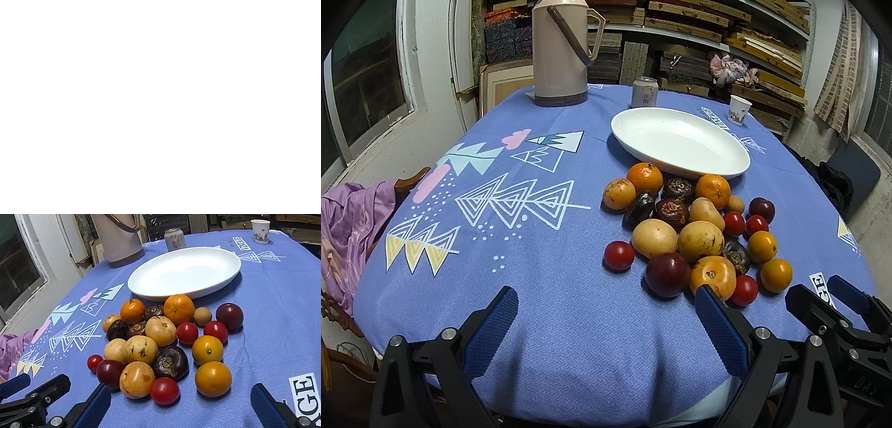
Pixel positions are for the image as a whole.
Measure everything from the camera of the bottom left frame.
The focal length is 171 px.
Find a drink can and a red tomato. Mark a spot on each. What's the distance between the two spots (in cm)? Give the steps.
Drink can: at (174, 239), depth ≈ 48.3 cm
Red tomato: at (164, 390), depth ≈ 16.8 cm
Difference across the image ≈ 37.1 cm
Depth difference = 48.3 − 16.8 = 31.5 cm
Total distance = √(difference across the image² + depth difference²) = √(37.1² + 31.5²) = 48.7 cm
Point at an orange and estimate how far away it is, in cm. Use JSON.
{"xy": [213, 378], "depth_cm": 15.8}
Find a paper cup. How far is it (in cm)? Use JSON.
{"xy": [260, 230], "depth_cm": 45.7}
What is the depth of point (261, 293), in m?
0.287
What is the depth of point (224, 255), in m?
0.382
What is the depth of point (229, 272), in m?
0.340
